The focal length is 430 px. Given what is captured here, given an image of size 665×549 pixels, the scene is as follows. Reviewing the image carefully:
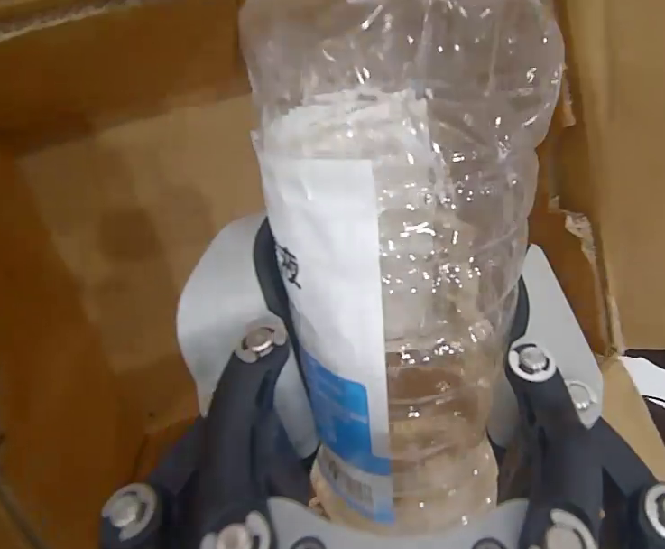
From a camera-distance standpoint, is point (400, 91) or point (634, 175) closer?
point (400, 91)

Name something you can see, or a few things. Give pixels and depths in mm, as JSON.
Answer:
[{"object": "bottle", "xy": [401, 153], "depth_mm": 71}]

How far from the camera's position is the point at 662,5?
16.1cm

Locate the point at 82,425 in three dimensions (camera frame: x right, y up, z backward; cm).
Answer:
(-13.4, -8.1, -25.2)

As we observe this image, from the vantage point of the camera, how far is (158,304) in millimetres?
327

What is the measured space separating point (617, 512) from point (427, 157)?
6.7 centimetres

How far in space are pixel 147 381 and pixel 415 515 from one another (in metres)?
0.277

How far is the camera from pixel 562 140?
0.220 meters

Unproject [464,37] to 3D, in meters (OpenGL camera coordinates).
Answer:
(0.022, 0.039, -0.067)

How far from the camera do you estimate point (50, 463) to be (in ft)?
0.693

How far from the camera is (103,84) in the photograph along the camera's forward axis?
0.772 feet

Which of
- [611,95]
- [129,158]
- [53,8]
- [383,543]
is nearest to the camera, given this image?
[383,543]

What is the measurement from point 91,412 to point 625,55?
0.345 meters

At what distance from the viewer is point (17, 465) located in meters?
0.190

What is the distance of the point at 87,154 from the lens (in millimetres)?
300

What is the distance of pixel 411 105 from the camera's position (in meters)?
0.069

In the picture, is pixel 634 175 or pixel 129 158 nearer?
pixel 634 175

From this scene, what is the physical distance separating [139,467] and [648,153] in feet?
1.162
